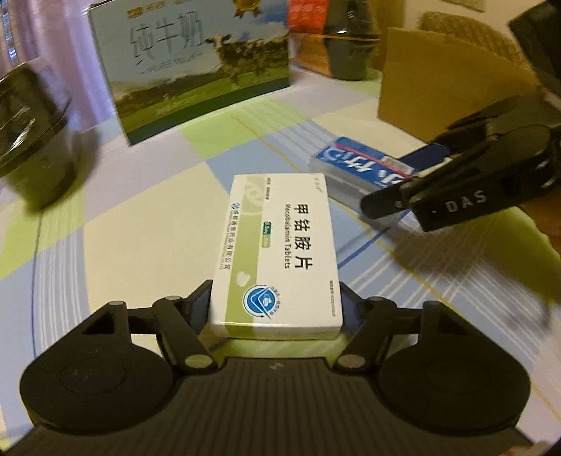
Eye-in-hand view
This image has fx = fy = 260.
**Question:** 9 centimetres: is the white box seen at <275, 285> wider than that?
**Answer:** No

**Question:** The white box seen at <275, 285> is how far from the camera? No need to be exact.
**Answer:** The white box seen at <275, 285> sits 14 centimetres from the camera.

